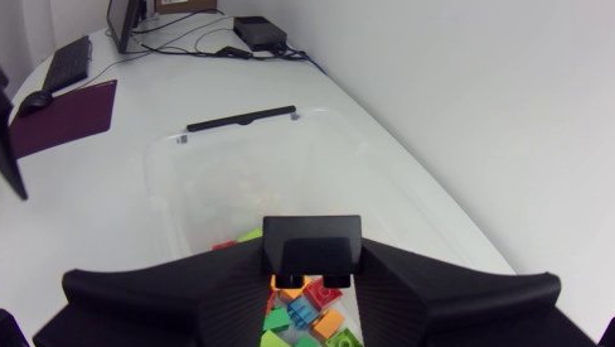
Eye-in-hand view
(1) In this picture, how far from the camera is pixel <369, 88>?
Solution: 638 mm
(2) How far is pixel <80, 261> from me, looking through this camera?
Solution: 286 mm
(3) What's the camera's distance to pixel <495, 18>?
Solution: 318 mm
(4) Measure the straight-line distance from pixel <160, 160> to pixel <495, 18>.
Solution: 474 mm
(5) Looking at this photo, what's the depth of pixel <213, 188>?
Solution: 276 mm
